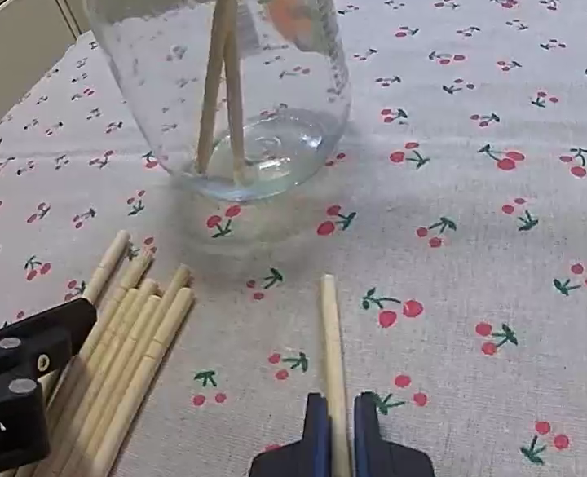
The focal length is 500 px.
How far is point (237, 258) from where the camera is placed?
0.587ft

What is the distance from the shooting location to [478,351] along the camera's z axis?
0.129 metres

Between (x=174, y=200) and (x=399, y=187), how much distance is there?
96 millimetres

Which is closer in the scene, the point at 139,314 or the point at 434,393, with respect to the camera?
the point at 434,393

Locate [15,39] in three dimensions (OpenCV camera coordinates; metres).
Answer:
(-0.750, -0.543, 1.116)

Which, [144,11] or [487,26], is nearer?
[144,11]

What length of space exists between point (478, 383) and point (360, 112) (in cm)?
13.9

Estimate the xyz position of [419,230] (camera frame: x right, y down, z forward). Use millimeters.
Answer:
(42, -3, 165)

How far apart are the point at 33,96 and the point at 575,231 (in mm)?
382

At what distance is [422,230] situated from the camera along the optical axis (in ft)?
0.539

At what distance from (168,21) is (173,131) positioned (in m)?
0.045

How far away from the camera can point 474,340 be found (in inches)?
5.22

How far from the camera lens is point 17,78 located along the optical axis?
1157mm

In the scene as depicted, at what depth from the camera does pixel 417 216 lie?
0.169 metres

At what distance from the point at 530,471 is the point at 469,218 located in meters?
0.087

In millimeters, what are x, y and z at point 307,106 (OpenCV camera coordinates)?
(5, -47, 175)

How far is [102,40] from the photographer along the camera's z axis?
0.510ft

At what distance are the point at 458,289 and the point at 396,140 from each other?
7.9 cm

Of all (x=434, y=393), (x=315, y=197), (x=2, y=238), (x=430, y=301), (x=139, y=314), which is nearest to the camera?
(x=434, y=393)

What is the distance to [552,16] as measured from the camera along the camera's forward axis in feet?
0.805

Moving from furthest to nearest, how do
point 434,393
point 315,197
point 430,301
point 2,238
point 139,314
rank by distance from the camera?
point 2,238, point 315,197, point 139,314, point 430,301, point 434,393

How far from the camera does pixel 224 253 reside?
0.597ft

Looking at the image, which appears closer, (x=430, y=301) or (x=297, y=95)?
(x=430, y=301)
